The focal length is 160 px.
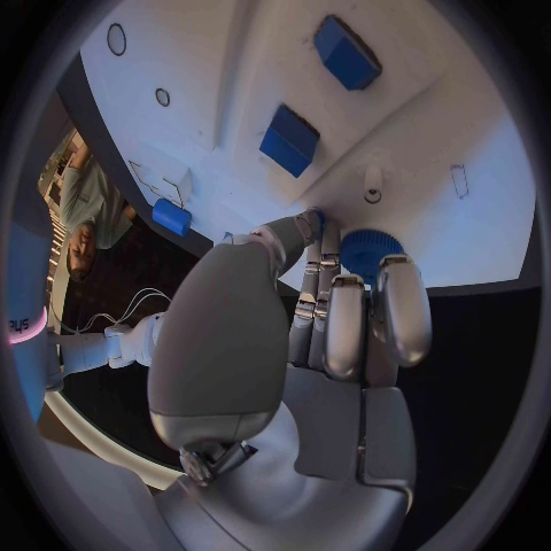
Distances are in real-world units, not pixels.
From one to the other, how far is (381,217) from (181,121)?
14.7cm

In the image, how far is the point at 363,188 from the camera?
83 millimetres

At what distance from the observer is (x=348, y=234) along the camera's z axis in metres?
0.127

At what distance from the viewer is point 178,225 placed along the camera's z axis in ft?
0.658

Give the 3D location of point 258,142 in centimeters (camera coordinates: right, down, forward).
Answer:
(-1.0, -6.0, 7.6)

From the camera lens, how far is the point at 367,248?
0.112 meters

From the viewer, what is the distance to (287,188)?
102 mm

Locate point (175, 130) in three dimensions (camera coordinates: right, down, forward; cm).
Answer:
(-7.4, -8.5, 7.9)

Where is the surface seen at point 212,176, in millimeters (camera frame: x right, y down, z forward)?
(-58, -72, 123)

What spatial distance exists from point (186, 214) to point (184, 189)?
85 millimetres

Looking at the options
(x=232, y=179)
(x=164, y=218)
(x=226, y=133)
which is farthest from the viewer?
(x=164, y=218)

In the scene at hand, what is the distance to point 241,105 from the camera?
6.2 cm

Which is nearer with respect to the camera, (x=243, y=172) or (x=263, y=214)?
(x=243, y=172)

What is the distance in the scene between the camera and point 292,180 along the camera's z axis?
93 mm

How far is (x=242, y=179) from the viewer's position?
112mm

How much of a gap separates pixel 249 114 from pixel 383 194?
0.085m

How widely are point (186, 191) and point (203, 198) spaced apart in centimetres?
2.4

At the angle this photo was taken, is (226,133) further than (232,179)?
No

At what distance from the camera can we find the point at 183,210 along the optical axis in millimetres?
202

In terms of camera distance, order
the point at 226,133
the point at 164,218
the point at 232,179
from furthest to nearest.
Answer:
the point at 164,218 → the point at 232,179 → the point at 226,133

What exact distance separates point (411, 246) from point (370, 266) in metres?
0.040

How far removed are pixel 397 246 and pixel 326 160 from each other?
0.085m

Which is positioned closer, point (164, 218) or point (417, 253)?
point (417, 253)
